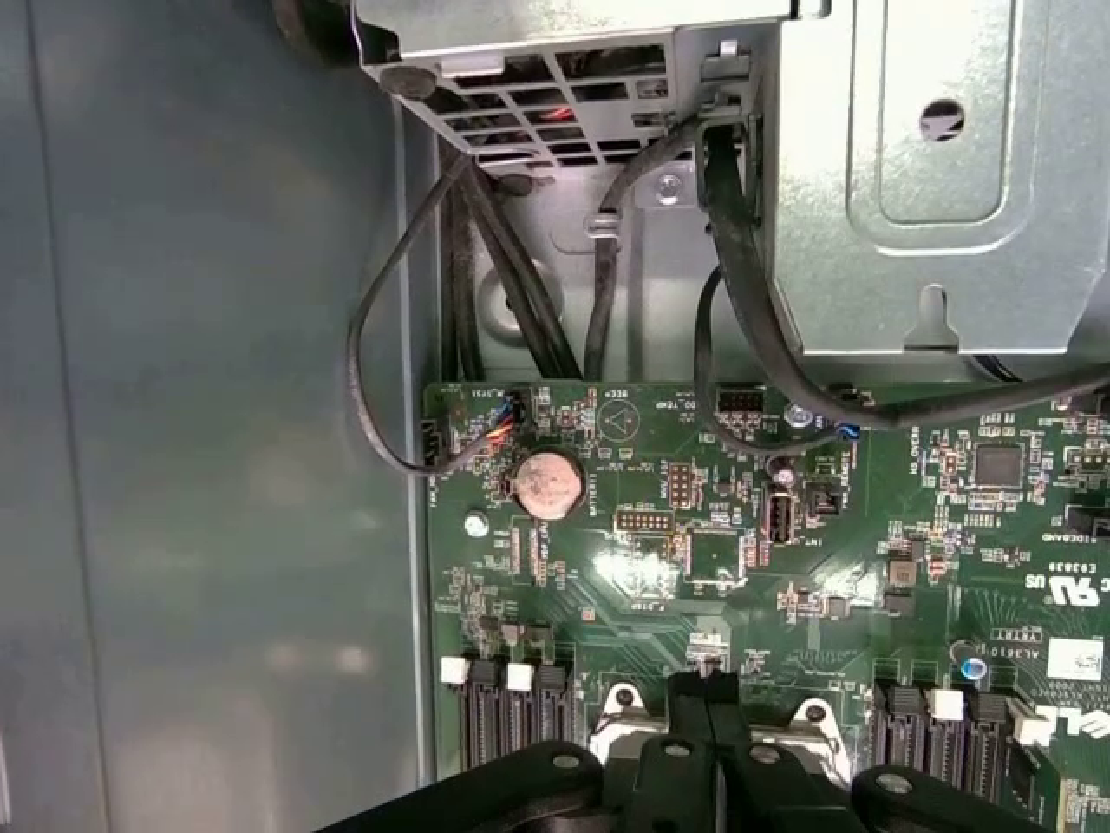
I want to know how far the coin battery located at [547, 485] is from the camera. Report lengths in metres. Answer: I'd say 0.199 m.
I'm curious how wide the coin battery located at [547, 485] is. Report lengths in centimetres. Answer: Close to 2.0 cm.
